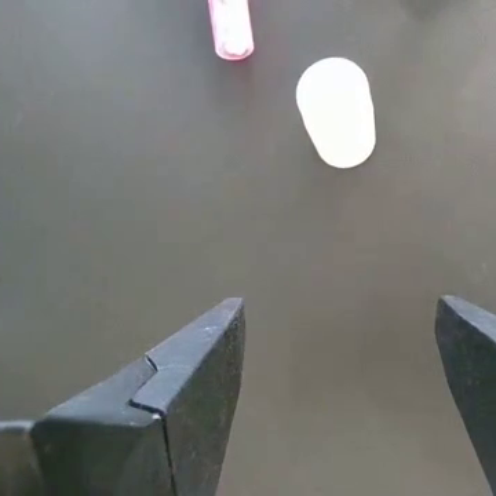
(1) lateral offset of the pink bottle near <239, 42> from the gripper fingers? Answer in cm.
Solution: left 5
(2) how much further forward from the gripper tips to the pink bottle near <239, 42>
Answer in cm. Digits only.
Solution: 19
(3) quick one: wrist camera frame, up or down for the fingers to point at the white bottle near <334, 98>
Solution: up
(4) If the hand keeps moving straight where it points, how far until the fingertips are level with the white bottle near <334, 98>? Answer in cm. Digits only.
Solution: 11
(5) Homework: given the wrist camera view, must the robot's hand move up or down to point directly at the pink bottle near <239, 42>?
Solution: up
